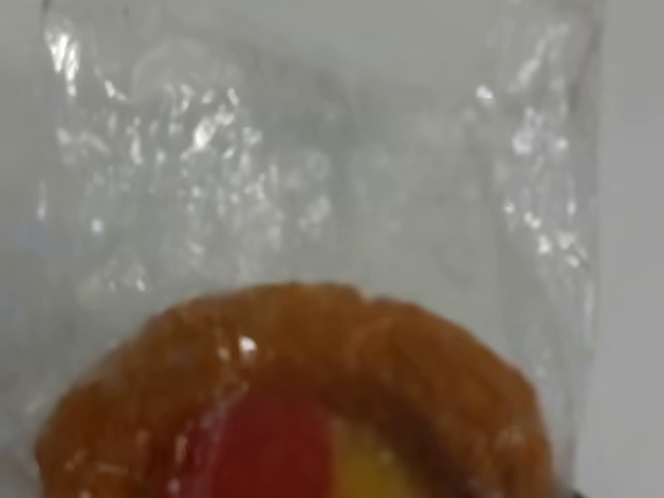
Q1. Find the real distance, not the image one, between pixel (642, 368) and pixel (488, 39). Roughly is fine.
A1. 2 inches

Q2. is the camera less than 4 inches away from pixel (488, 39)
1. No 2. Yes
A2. 1

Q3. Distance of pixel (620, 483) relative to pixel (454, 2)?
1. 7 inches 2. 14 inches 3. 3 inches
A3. 3

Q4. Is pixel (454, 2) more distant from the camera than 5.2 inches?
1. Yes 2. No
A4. 1

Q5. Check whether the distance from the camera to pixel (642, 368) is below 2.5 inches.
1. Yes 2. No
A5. 2

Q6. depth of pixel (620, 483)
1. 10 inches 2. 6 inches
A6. 2

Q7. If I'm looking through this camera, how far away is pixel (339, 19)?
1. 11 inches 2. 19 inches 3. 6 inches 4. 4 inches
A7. 3

